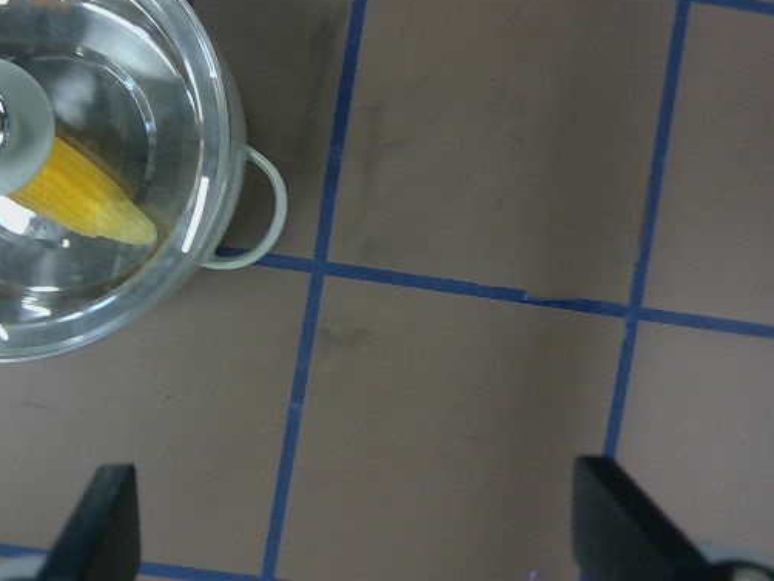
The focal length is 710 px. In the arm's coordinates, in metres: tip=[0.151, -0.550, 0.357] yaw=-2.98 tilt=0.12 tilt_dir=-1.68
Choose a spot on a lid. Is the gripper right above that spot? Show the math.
Lid: at (17, 130)
Spot straight below the gripper: (299, 303)
Offset right in the image ≈ -0.134 m
Offset up in the image ≈ 0.103 m
Image right, in the arm's axes = (cos(yaw), sin(yaw)) = (cos(-2.98), sin(-2.98)) = (-0.987, -0.161)
Image up, in the arm's axes = (-sin(yaw), cos(yaw)) = (0.161, -0.987)
Move = offset right × image right + offset up × image up = -0.134 × (-0.987, -0.161) + 0.103 × (0.161, -0.987) = (0.149, -0.080) m
Goal = tip + move = (0.151, -0.550) + (0.149, -0.080) = (0.300, -0.630) m
Length of the move = √(0.149² + (-0.080)²) = 0.169 m
Lined up (within 0.02 m)? 0.169 ≥ 0.02, so no
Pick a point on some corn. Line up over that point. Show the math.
Corn: at (71, 191)
Spot straight below the gripper: (299, 303)
Offset right in the image ≈ -0.135 m
Offset up in the image ≈ 0.079 m
Image right, in the arm's axes = (cos(yaw), sin(yaw)) = (cos(-2.98), sin(-2.98)) = (-0.987, -0.161)
Image up, in the arm's axes = (-sin(yaw), cos(yaw)) = (0.161, -0.987)
Move = offset right × image right + offset up × image up = -0.135 × (-0.987, -0.161) + 0.079 × (0.161, -0.987) = (0.146, -0.056) m
Goal = tip + move = (0.151, -0.550) + (0.146, -0.056) = (0.297, -0.606) m
Length of the move = √(0.146² + (-0.056)²) = 0.156 m
Lined up to begin with (within 0.02 m)? 0.156 ≥ 0.02, so no
